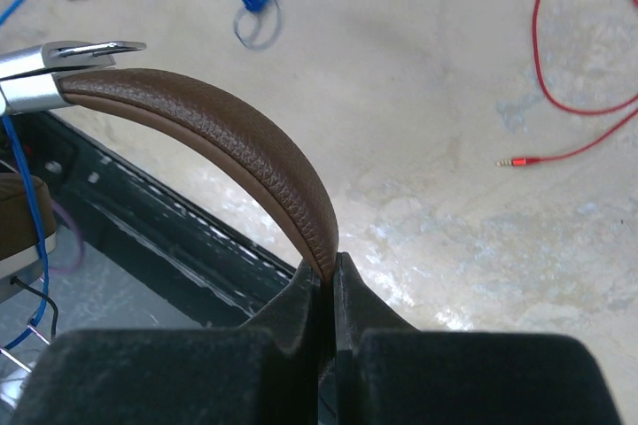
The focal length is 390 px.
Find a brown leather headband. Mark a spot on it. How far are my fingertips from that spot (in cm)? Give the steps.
Where the fingertips would meet: pixel (327, 258), depth ~ 15.0 cm
Brown leather headband: pixel (182, 106), depth ~ 10.2 cm
Ahead = object depth - fingertip depth = 10.2 - 15.0 = -4.8 cm
Right of the fingertips ~ -3.8 cm
Down from the fingertips ~ -4.5 cm
Distance = sqrt(ahead**2 + right**2 + down**2) = sqrt((-4.8)**2 + (-3.8)**2 + (-4.5)**2) = 7.6 cm
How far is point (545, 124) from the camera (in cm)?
35.9
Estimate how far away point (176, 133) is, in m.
0.102
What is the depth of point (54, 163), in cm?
47.4
